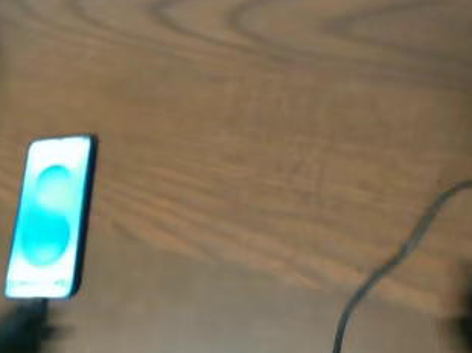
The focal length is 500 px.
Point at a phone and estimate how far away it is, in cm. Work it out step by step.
Position in the image: (44, 268)
Edge pixels: (40, 296), (60, 138)
Size in the image = sqrt((60 - 40)**2 + (296 - 138)**2) = 159 px
Real size ~ 15.6 cm
Distance from the camera = focal length * real size / size in the image = 500 * 15.6 / 159 = 49.1 cm
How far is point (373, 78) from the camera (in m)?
0.456
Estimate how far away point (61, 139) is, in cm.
51.5
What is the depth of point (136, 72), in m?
0.523
